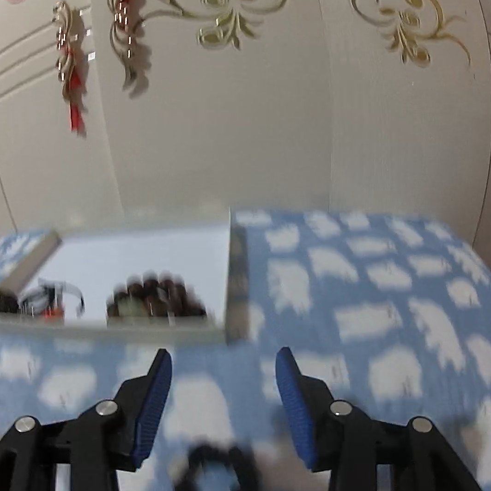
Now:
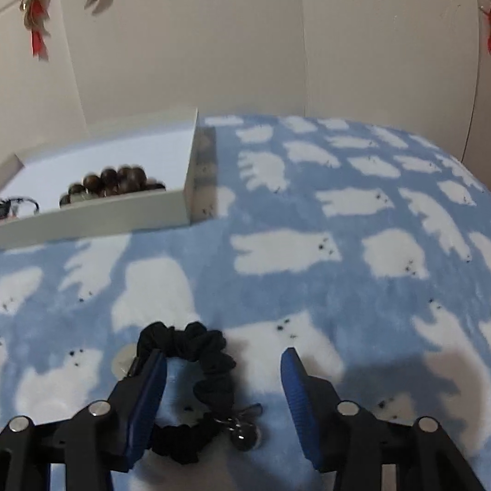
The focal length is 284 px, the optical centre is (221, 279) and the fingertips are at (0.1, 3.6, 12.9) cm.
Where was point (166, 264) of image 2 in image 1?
[208, 386]
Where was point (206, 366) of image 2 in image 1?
[239, 476]
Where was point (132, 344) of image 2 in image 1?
[182, 453]
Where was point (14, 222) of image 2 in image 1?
[66, 328]
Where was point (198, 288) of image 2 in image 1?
[234, 410]
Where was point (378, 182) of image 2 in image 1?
[391, 295]
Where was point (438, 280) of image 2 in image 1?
[430, 397]
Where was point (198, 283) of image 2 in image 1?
[234, 405]
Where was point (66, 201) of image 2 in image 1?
[114, 311]
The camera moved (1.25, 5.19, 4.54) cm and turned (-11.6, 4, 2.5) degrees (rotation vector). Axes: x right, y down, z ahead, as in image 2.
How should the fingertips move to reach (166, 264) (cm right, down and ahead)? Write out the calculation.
Match in image 1: (208, 386)
Lens distortion: too large to triangulate
Estimated depth ≈ 19.0 cm
Right of the camera = (x - centre x) × depth / focal length = (166 - 221) × 19.0 / 284 = -3.7 cm
Down from the camera = (y - centre y) × depth / focal length = (264 - 279) × 19.0 / 284 = -1.0 cm
From the fingertips = (right, down, depth) - fingertips = (-3.7, -1.0, 19.0) - (0.1, 3.6, 12.9) = (-3.8, -4.6, 6.1) cm
Would the fingertips close on that exact spot? no
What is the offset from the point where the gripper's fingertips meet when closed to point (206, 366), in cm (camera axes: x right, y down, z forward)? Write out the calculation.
Match in image 1: (239, 476)
Lens distortion: too large to triangulate
Estimated depth ≈ 12.4 cm
Right of the camera = (x - centre x) × depth / focal length = (206 - 221) × 12.4 / 284 = -0.7 cm
Down from the camera = (y - centre y) × depth / focal length = (366 - 279) × 12.4 / 284 = 3.8 cm
From the fingertips = (right, down, depth) - fingertips = (-0.7, 3.8, 12.4) - (0.1, 3.6, 12.9) = (-0.8, 0.2, -0.5) cm
Would the fingertips close on that exact spot? yes
